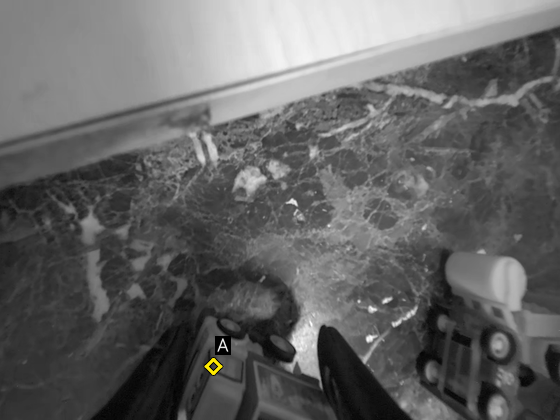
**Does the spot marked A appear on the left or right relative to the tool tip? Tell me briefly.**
From what I can see, left.

